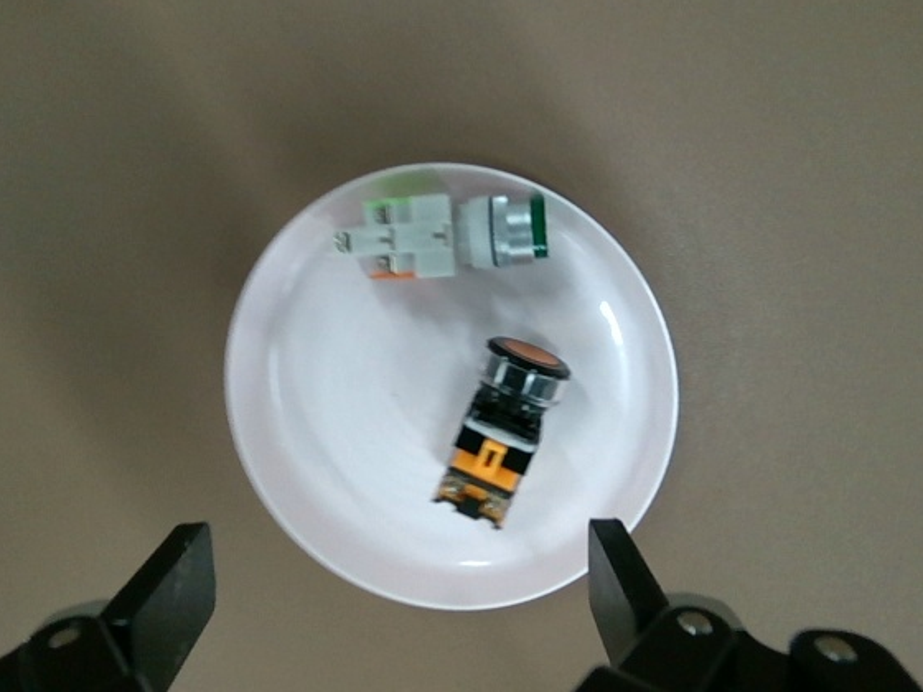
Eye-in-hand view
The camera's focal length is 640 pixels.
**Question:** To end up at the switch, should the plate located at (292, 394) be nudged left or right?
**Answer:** right

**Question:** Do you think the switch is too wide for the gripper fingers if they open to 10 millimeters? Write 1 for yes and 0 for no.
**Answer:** 1

